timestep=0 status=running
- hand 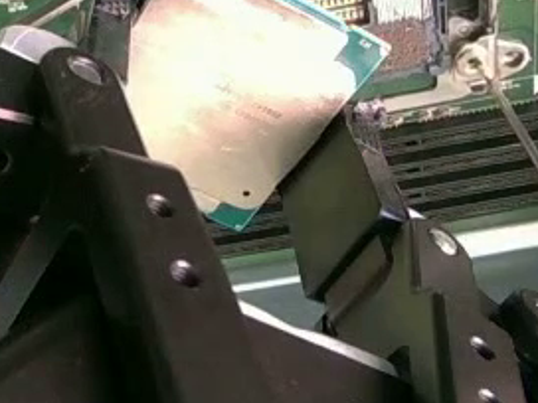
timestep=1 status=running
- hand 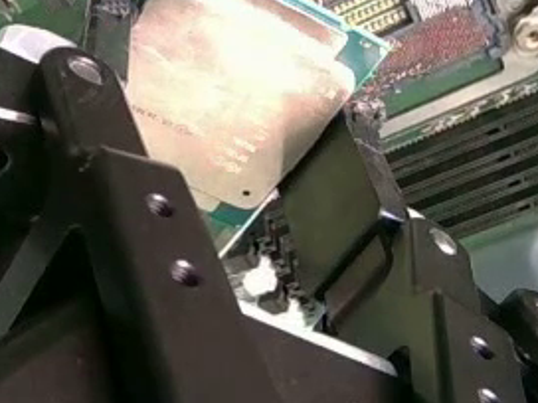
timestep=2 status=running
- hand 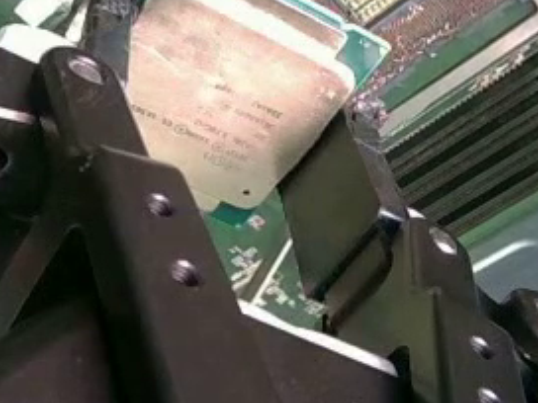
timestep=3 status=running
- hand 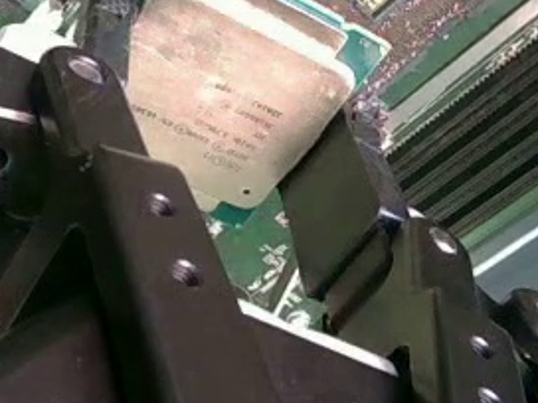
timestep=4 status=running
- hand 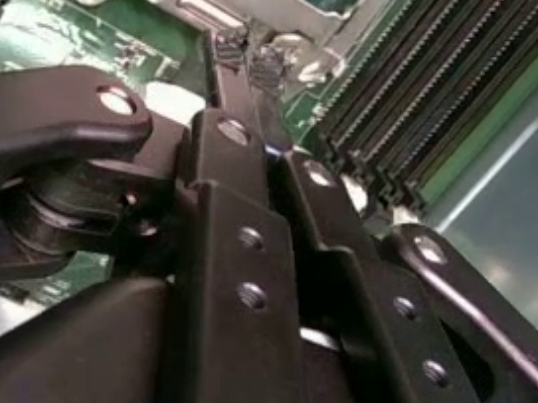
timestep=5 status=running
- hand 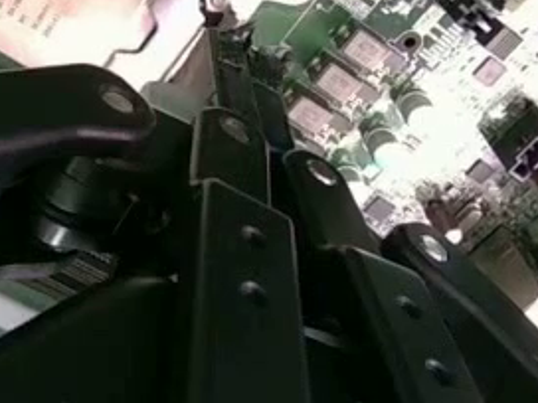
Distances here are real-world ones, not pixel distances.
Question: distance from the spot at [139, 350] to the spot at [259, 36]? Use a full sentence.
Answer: A straight line from the spot at [139, 350] to the spot at [259, 36] would be 117 millimetres long.

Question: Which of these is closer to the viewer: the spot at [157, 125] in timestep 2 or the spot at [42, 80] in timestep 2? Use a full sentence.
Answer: Checking the spot at [157, 125] in timestep 2 against the spot at [42, 80] in timestep 2, the one with less depth is the spot at [42, 80] in timestep 2.

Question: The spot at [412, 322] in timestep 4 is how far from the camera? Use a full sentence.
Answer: The range from the camera to the spot at [412, 322] in timestep 4 is 100 millimetres.

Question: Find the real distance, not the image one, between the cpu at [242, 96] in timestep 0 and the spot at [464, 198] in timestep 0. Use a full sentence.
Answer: Measured in 3D, the distance from the cpu at [242, 96] in timestep 0 to the spot at [464, 198] in timestep 0 is 126 millimetres.

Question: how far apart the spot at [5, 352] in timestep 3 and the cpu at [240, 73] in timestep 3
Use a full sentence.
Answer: Measured in 3D, the distance from the spot at [5, 352] in timestep 3 to the cpu at [240, 73] in timestep 3 is 85 millimetres.

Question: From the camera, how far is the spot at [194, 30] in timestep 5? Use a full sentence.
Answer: The camera is separated from the spot at [194, 30] in timestep 5 by 175 millimetres.

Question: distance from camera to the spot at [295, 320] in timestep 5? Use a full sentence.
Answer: The spot at [295, 320] in timestep 5 has a depth from the camera of 87 millimetres.

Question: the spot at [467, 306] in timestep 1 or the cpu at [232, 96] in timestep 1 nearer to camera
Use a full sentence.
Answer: Out of the spot at [467, 306] in timestep 1 and the cpu at [232, 96] in timestep 1, closest to the camera is the spot at [467, 306] in timestep 1.

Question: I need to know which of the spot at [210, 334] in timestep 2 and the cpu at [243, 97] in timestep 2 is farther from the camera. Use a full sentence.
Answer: Seen from the camera, of the spot at [210, 334] in timestep 2 and the cpu at [243, 97] in timestep 2 the further one is the cpu at [243, 97] in timestep 2.

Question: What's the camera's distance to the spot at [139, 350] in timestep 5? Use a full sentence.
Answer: The estimated depth of the spot at [139, 350] in timestep 5 from the camera is 82 millimetres.

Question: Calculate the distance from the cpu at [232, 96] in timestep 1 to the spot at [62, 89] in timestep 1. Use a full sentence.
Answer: The actual distance between the cpu at [232, 96] in timestep 1 and the spot at [62, 89] in timestep 1 is close to 44 millimetres.

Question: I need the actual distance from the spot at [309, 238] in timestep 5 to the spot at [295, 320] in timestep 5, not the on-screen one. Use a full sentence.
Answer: Between the spot at [309, 238] in timestep 5 and the spot at [295, 320] in timestep 5, the distance is 27 millimetres.

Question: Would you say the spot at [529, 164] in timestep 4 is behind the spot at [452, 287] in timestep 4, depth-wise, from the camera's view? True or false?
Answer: true

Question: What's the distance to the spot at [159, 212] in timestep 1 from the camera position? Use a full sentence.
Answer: The camera is separated from the spot at [159, 212] in timestep 1 by 92 millimetres.

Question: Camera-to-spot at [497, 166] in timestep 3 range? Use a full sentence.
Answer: In camera coordinates, the spot at [497, 166] in timestep 3 has a depth of 235 millimetres.

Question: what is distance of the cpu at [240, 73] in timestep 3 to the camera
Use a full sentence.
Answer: The camera is separated from the cpu at [240, 73] in timestep 3 by 144 millimetres.

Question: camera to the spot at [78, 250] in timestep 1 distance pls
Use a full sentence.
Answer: The spot at [78, 250] in timestep 1 appears at a camera distance of 93 millimetres.

